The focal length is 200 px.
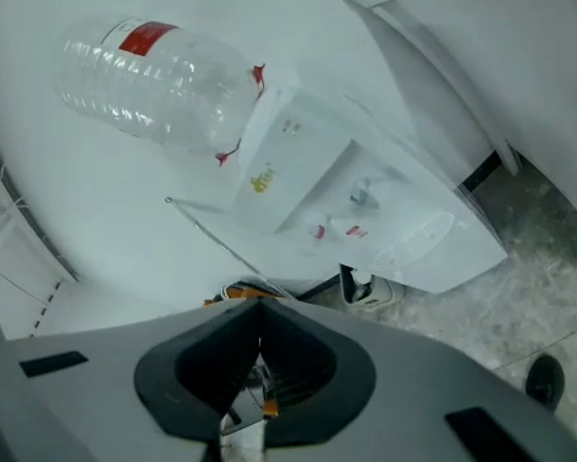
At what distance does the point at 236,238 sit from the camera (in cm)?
95.7

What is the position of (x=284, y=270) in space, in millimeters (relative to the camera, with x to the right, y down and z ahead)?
(-21, 233, 1182)

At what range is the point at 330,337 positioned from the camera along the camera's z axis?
0.076 m

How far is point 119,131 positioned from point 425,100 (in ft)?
3.297

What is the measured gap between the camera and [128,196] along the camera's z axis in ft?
2.518

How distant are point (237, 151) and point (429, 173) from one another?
34.3 cm

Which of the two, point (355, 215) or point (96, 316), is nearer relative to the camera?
point (355, 215)

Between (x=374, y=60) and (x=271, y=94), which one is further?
(x=374, y=60)

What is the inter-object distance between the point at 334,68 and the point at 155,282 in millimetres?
2019

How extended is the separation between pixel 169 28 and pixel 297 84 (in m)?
0.277

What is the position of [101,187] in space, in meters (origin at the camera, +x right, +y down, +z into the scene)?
(-0.947, -0.191, 0.727)

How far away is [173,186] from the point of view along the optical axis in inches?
27.82

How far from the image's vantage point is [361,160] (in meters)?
0.297

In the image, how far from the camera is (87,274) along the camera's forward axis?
6.598 feet

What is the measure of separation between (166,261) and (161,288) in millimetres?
720

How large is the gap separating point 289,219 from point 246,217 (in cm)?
8.6

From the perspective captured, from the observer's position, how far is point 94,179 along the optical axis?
68.5 centimetres

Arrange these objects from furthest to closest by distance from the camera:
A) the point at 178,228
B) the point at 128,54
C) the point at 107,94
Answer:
the point at 178,228 > the point at 107,94 > the point at 128,54

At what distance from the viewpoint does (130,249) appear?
117.5 centimetres

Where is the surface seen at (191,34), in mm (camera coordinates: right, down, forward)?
(-159, -340, 217)

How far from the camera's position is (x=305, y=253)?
1027mm

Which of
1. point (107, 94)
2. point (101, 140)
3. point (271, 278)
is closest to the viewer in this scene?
point (107, 94)

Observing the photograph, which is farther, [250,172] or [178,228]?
[178,228]
